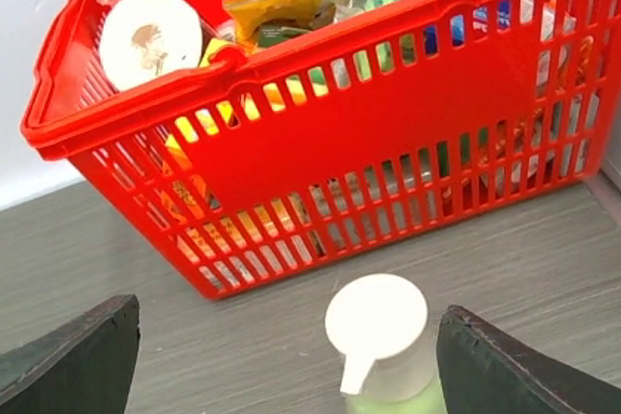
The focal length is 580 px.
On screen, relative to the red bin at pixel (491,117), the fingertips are lower.
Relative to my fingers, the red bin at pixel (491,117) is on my right.
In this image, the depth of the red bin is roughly 43.2 cm.
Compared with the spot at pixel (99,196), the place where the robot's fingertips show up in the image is lower.
